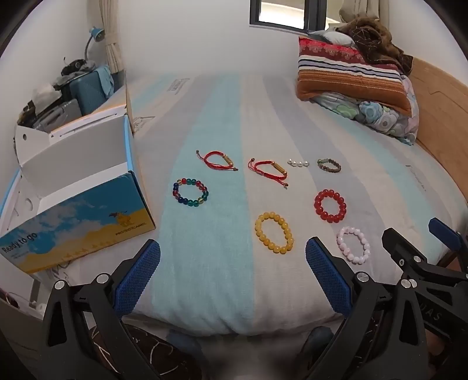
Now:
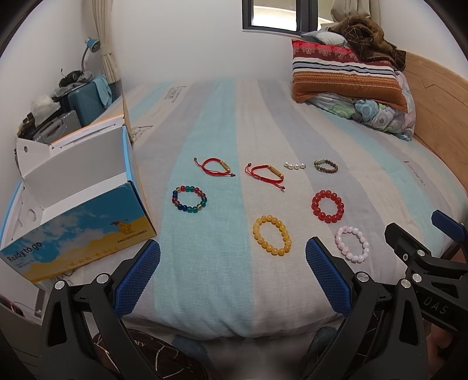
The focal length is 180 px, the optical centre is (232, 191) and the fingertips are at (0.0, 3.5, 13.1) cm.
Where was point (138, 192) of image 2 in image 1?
[138, 183]
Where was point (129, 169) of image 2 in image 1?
[130, 160]
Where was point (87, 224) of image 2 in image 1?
[84, 215]
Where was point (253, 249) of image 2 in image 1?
[255, 246]
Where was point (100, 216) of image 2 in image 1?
[99, 207]
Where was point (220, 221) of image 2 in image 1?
[222, 216]
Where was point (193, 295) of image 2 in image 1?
[192, 292]
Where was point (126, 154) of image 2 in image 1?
[128, 143]
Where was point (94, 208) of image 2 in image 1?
[92, 198]
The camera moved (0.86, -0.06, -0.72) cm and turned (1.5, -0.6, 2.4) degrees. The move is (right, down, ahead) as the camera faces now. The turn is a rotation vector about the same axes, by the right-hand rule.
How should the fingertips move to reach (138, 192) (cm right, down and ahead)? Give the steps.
Match in image 1: (138, 183)
Lens distortion: too large to triangulate
Estimated depth: about 22.2 cm
Right of the camera: about -12.9 cm
Down from the camera: about 0.1 cm
Offset = (right, down, depth) - fingertips = (-12.9, 0.1, 22.2) - (0.0, 3.5, 13.1) = (-12.9, -3.4, 9.1) cm
Is that point where the fingertips would close? no
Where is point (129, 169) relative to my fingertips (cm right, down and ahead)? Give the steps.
Match in image 1: (130, 160)
Lens distortion: too large to triangulate
Estimated depth: about 21.1 cm
Right of the camera: about -13.8 cm
Down from the camera: about -2.9 cm
Offset = (right, down, depth) - fingertips = (-13.8, -2.9, 21.1) - (0.0, 3.5, 13.1) = (-13.8, -6.4, 8.0) cm
Is that point where the fingertips would close? no
